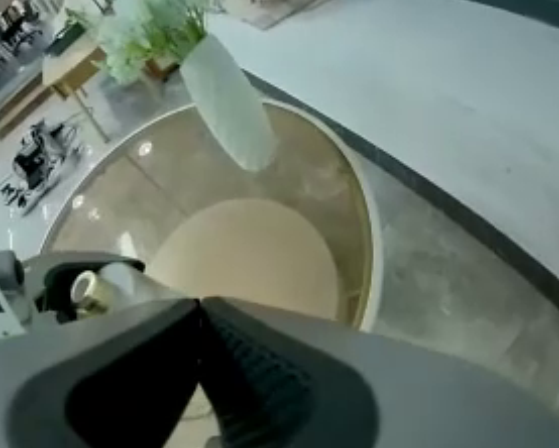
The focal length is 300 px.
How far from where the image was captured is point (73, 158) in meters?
1.493

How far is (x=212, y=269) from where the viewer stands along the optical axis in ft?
2.360

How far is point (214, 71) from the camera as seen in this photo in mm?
288

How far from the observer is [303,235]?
0.671 metres

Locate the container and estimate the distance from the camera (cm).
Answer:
[87,293], 19.8 cm

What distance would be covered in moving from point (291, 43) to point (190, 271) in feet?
2.095

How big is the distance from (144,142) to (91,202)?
182 mm

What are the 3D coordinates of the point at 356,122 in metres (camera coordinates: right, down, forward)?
(0.215, -0.266, 0.808)

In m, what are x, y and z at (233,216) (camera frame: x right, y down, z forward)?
(-0.112, -0.016, 0.752)

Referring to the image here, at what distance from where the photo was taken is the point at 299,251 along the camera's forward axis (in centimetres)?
66.3

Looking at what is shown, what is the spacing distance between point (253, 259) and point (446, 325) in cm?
45.9

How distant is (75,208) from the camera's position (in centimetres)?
57.0

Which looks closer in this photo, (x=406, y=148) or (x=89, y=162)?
(x=406, y=148)

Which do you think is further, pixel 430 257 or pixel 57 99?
pixel 57 99

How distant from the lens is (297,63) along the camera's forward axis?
0.786 metres

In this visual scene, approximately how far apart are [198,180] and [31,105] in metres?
2.855

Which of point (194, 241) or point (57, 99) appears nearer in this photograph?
point (194, 241)

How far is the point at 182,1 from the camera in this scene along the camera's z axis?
8.15 inches
